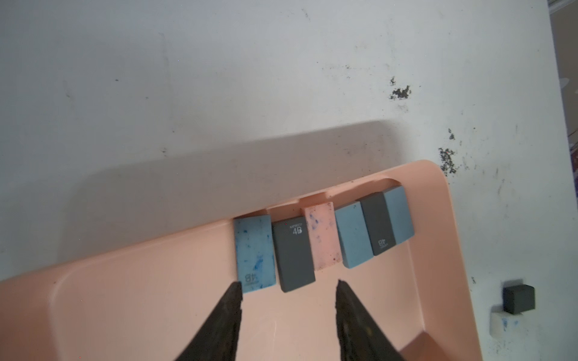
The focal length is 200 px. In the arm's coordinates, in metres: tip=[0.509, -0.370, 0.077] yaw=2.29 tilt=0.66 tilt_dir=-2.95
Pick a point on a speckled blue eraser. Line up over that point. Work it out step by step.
Speckled blue eraser: at (253, 238)
Spot straight below the gripper: (264, 263)
Offset right in the picture ≈ -0.007 m
Offset up in the picture ≈ 0.016 m
Picture right, in the arm's axes = (cos(yaw), sin(yaw)) = (cos(2.29), sin(2.29)) = (-0.659, 0.752)
Picture up, in the arm's axes = (-sin(yaw), cos(yaw)) = (-0.752, -0.659)
Move = offset right × picture right + offset up × picture up = -0.007 × (-0.659, 0.752) + 0.016 × (-0.752, -0.659) = (-0.007, -0.016) m
Target = tip + move = (0.509, -0.370) + (-0.007, -0.016) = (0.502, -0.386) m
Length of the move = √((-0.007)² + (-0.016)²) = 0.017 m
Already lined up (within 0.02 m)? 0.017 < 0.02, so yes
